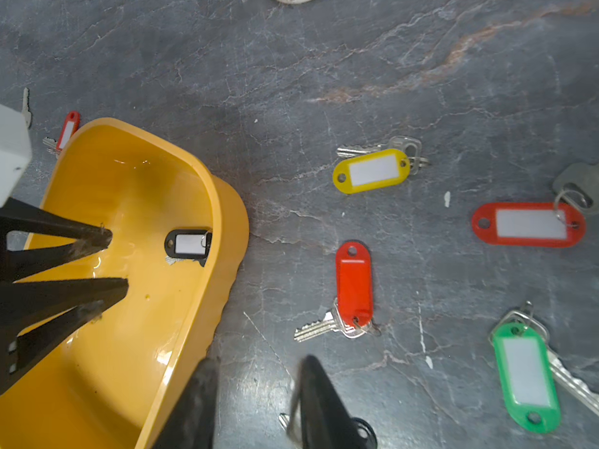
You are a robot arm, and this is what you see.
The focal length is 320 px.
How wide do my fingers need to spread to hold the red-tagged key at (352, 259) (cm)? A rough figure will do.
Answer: 2 cm
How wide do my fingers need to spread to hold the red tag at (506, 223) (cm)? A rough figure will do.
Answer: 2 cm
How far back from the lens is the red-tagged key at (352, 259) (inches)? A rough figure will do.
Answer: 8 in
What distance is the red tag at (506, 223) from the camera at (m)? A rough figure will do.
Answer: 0.18 m
